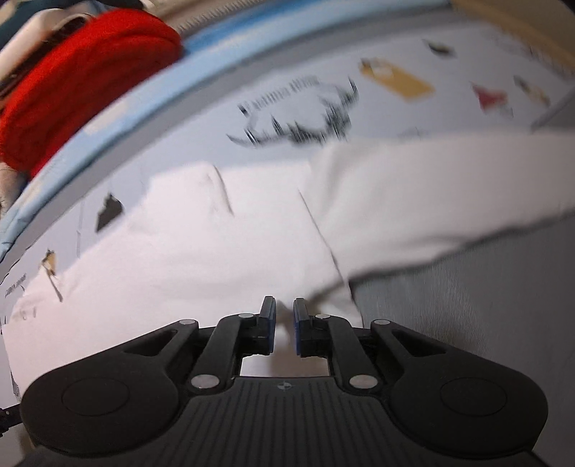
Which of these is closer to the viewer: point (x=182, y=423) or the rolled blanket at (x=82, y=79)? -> point (x=182, y=423)
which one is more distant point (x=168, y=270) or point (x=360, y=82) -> point (x=360, y=82)
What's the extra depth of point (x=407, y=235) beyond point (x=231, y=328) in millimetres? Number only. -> 112
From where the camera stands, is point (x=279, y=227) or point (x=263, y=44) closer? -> point (x=279, y=227)
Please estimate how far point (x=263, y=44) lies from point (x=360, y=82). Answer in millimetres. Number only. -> 250
